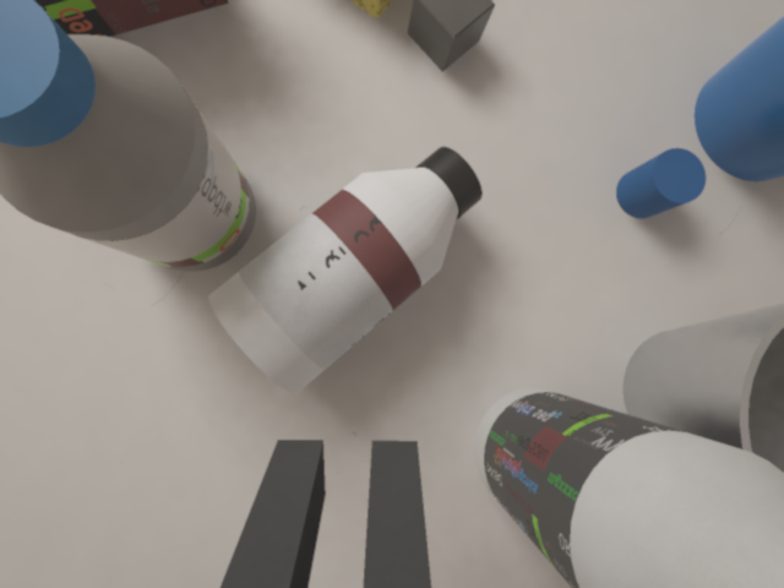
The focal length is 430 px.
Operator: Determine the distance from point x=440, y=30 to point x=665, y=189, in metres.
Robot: 0.130
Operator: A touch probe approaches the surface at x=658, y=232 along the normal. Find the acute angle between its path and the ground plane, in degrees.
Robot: 90
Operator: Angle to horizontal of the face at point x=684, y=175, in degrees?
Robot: 0
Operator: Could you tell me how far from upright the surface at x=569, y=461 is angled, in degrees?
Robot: 0
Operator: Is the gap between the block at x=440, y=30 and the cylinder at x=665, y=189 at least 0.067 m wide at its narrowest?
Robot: Yes
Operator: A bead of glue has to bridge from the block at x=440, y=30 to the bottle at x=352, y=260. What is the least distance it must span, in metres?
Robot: 0.054
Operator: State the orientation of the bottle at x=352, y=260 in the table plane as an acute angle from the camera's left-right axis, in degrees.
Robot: 41
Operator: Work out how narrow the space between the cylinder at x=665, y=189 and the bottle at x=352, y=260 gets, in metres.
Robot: 0.084
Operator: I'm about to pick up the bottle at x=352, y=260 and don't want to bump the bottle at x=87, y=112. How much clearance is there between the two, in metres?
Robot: 0.015
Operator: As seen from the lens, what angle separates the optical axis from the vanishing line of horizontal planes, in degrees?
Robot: 83
